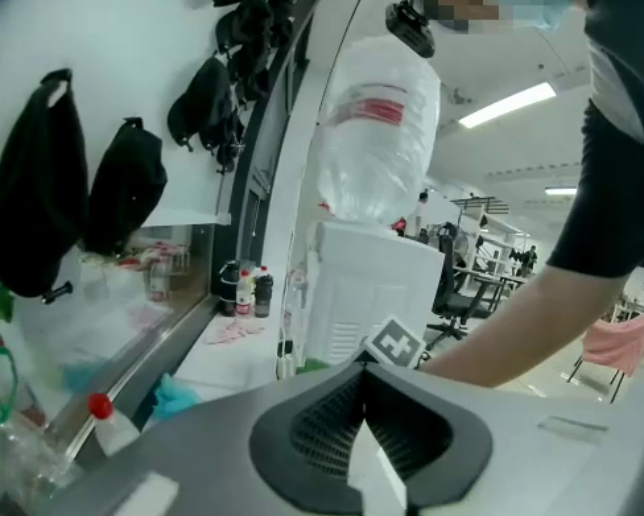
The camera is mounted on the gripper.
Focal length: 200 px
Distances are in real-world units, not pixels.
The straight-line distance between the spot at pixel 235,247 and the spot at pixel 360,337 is 77.5 cm.
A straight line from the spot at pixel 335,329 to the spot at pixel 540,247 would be 592.5 cm long.
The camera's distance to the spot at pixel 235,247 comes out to 94.2 cm.
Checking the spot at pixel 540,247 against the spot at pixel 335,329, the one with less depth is the spot at pixel 335,329.
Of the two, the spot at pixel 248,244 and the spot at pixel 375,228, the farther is the spot at pixel 248,244.
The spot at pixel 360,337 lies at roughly 37.9 cm from the camera.
